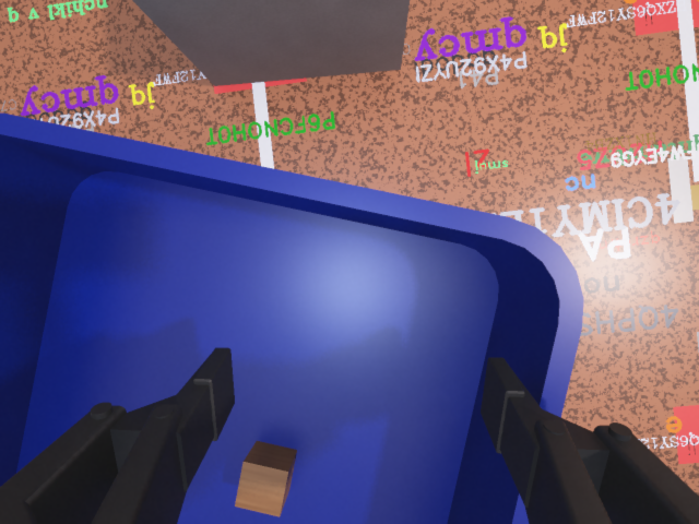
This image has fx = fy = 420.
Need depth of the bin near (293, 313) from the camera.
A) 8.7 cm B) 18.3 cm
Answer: B
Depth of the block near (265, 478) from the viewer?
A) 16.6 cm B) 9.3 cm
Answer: A
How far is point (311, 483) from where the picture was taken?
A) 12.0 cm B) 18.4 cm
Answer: B
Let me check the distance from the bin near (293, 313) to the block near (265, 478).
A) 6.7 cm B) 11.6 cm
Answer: A
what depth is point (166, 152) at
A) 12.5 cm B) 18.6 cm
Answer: A
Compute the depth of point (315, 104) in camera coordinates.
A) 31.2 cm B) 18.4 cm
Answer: B
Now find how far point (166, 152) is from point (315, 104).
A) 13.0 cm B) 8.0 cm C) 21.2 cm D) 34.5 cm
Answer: B
